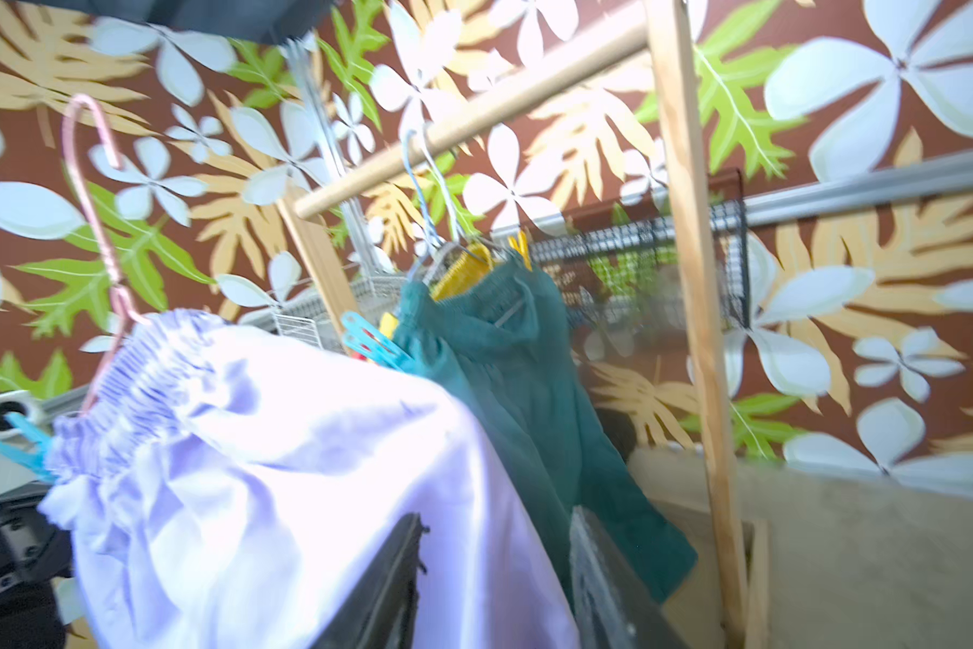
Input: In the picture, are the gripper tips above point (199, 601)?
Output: yes
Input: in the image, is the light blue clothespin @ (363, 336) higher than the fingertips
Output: yes
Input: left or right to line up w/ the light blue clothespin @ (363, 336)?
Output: left
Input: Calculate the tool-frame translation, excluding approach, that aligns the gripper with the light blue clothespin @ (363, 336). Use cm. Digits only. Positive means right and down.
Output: (-9.4, 3.5)
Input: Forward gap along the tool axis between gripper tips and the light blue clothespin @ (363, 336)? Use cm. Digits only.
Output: 16.4
